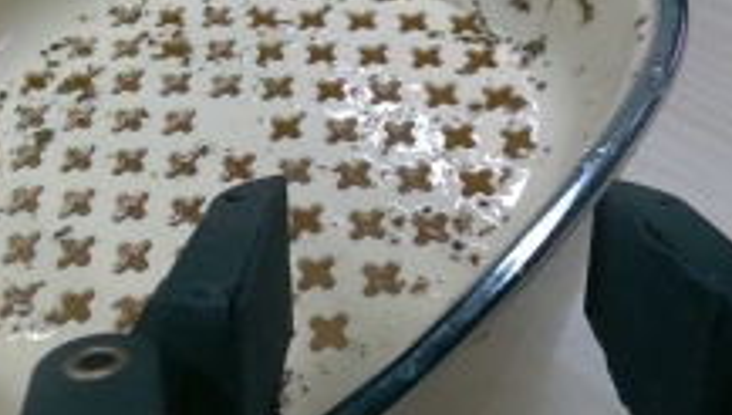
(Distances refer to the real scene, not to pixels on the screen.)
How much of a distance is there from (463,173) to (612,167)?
0.06 metres

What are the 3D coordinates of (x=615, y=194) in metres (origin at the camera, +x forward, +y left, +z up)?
(0.091, -0.031, 0.002)

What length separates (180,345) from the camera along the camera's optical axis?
7.0 centimetres

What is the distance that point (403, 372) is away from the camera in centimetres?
8.4

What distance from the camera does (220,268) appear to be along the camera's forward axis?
0.07 meters

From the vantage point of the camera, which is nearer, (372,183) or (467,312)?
(467,312)

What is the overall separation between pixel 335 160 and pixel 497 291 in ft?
0.26

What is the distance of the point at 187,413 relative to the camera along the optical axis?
73 mm

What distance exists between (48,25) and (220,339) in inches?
5.85

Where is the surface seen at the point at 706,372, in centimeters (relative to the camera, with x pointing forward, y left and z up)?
(7.0, -3.3, -1.6)

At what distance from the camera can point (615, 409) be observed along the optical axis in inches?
8.23

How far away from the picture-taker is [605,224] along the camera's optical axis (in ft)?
0.30

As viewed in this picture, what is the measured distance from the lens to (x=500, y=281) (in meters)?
0.09

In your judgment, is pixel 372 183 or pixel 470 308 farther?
pixel 372 183

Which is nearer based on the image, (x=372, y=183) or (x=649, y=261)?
(x=649, y=261)

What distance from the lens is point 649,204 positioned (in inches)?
3.47

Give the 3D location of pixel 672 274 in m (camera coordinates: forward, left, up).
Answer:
(0.076, -0.032, -0.007)

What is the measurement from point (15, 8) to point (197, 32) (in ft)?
0.15

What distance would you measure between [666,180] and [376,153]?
135 millimetres

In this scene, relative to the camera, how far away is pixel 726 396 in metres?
0.07
